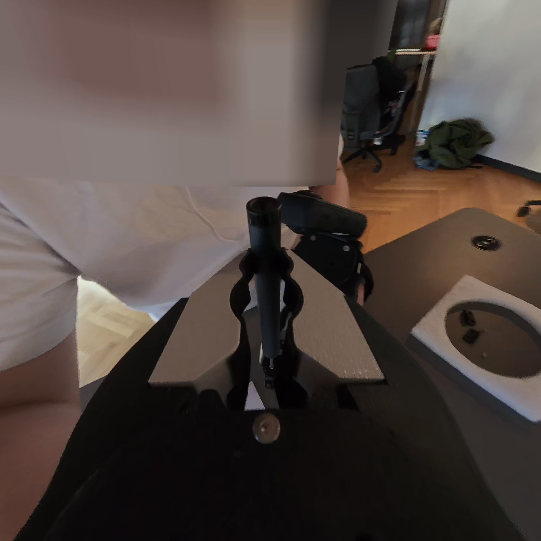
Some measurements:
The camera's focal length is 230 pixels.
camera range to point [133, 248] (cm): 26.9
distance from camera to point [31, 361] (cm): 21.0
point [415, 372] range from camera (cm): 6.5
